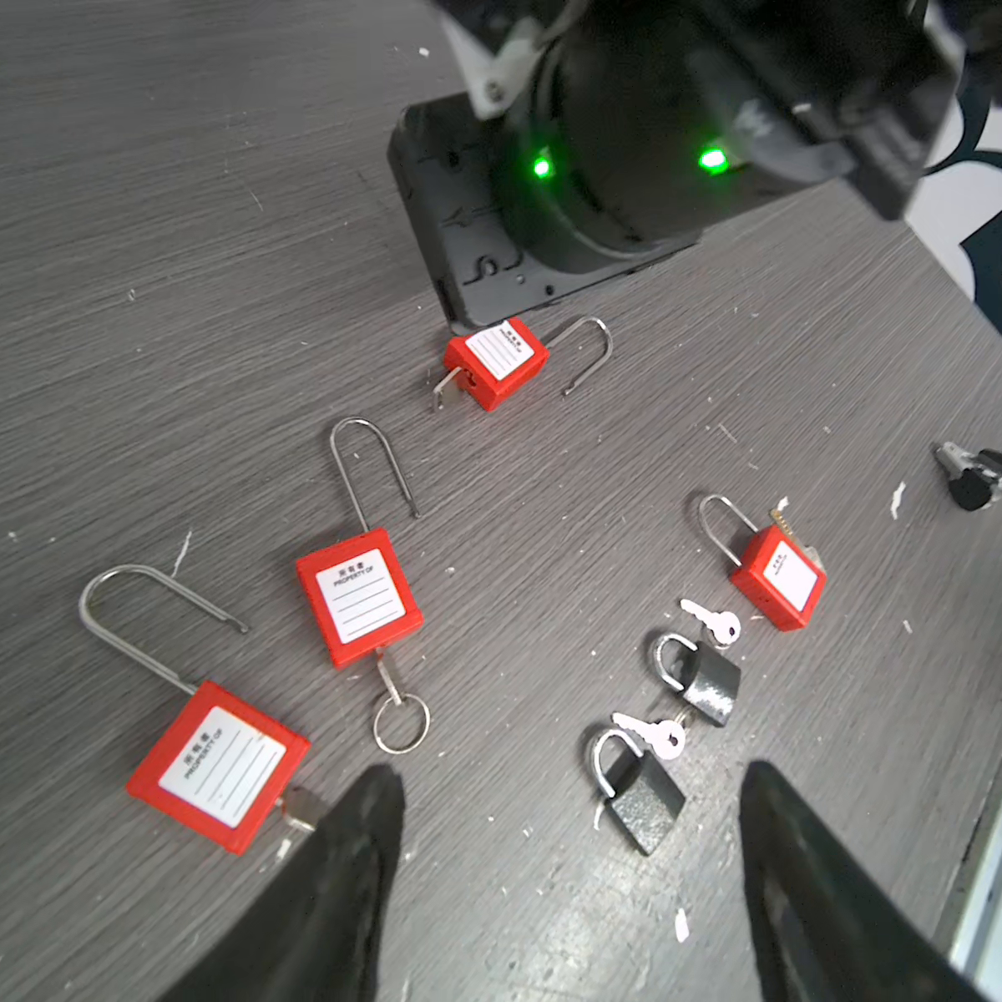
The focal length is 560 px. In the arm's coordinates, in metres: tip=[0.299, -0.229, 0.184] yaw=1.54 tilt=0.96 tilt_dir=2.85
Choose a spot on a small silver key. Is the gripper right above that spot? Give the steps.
Small silver key: at (653, 733)
Where the gripper would land: (419, 783)
Gap right in the image ≈ 0.114 m
Gap up in the image ≈ 0.019 m
Image right, in the arm's axes = (cos(yaw), sin(yaw)) = (cos(1.54), sin(1.54)) = (0.031, 1.000)
Image up, in the arm's axes = (-sin(yaw), cos(yaw)) = (-1.000, 0.031)
Move = gap right × image right + gap up × image up = 0.114 × (0.031, 1.000) + 0.019 × (-1.000, 0.031) = (-0.015, 0.115) m
Goal = tip + move = (0.299, -0.229) + (-0.015, 0.115) = (0.284, -0.114) m
Length of the move = √((-0.015)² + 0.115²) = 0.116 m
Lined up (within 0.02 m)? 0.116 ≥ 0.02, so no
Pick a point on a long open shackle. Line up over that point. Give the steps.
Long open shackle: at (219, 769)
Where the gripper would land: (419, 783)
Gap right in the image ≈ -0.074 m
Gap up in the image ≈ 0.006 m
Image right, in the arm's axes = (cos(yaw), sin(yaw)) = (cos(1.54), sin(1.54)) = (0.031, 1.000)
Image up, in the arm's axes = (-sin(yaw), cos(yaw)) = (-1.000, 0.031)
Move = gap right × image right + gap up × image up = -0.074 × (0.031, 1.000) + 0.006 × (-1.000, 0.031) = (-0.008, -0.074) m
Goal = tip + move = (0.299, -0.229) + (-0.008, -0.074) = (0.291, -0.303) m
Length of the move = √((-0.008)² + (-0.074)²) = 0.074 m
Lined up already (within 0.02 m)? 0.074 ≥ 0.02, so no
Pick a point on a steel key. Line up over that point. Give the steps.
Steel key: at (448, 387)
Where the gripper would land: (419, 783)
Gap right in the image ≈ -0.003 m
Gap up in the image ≈ 0.185 m
Image right, in the arm's axes = (cos(yaw), sin(yaw)) = (cos(1.54), sin(1.54)) = (0.031, 1.000)
Image up, in the arm's axes = (-sin(yaw), cos(yaw)) = (-1.000, 0.031)
Move = gap right × image right + gap up × image up = -0.003 × (0.031, 1.000) + 0.185 × (-1.000, 0.031) = (-0.185, 0.003) m
Goal = tip + move = (0.299, -0.229) + (-0.185, 0.003) = (0.114, -0.226) m
Length of the move = √((-0.185)² + 0.003²) = 0.185 m
Lined up already (within 0.02 m)? 0.185 ≥ 0.02, so no
